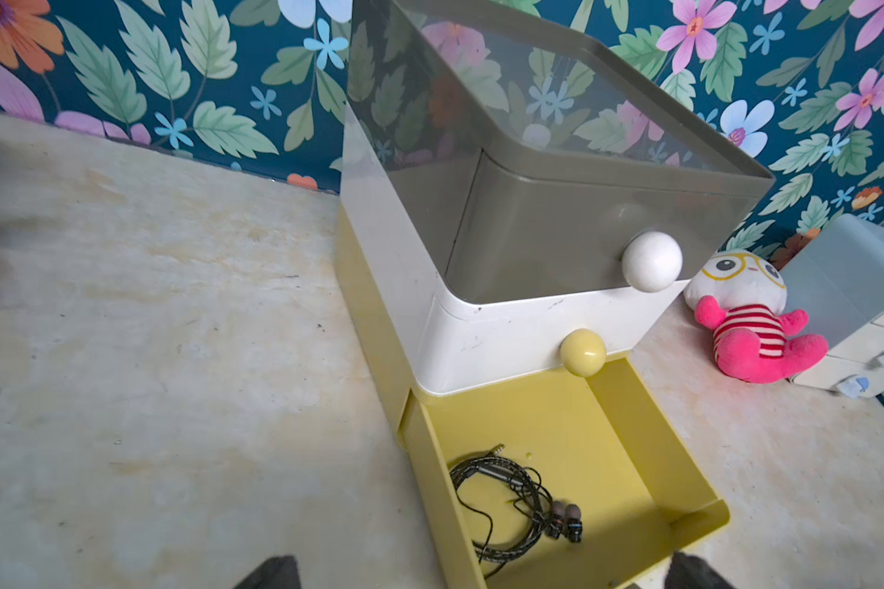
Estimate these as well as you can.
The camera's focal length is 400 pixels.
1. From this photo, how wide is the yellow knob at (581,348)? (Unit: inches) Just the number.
1.1
